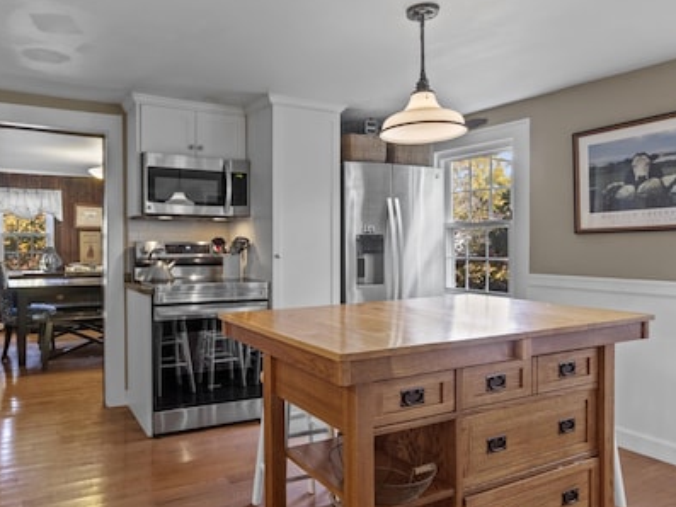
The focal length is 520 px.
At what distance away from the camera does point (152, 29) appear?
2404 mm

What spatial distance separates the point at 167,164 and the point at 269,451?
2.24 meters

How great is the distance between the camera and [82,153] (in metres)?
5.85

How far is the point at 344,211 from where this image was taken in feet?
13.0

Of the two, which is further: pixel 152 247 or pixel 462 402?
pixel 152 247

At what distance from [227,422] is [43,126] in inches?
93.7

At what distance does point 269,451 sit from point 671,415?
2.42 metres

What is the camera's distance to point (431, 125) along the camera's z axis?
2254mm

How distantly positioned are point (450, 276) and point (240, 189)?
1.93 m

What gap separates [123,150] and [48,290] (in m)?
2.21

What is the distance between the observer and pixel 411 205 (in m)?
4.23

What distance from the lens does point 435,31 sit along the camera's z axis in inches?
103

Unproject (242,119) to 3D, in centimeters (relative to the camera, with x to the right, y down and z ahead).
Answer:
(-73, -101, 387)

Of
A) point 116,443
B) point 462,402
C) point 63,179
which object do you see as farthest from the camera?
point 63,179

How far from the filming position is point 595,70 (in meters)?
3.31

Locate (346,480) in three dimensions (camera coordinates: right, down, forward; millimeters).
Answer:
(17, 669, 1552)

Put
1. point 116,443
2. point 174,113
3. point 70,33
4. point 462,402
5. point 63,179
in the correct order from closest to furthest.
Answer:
point 462,402 → point 70,33 → point 116,443 → point 174,113 → point 63,179

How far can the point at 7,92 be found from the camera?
3207mm

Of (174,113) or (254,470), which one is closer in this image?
(254,470)

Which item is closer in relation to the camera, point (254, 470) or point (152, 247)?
point (254, 470)

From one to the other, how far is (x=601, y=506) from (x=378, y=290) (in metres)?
2.17

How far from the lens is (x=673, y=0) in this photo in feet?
7.99

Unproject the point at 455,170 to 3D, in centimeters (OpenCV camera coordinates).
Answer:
(94, -68, 451)
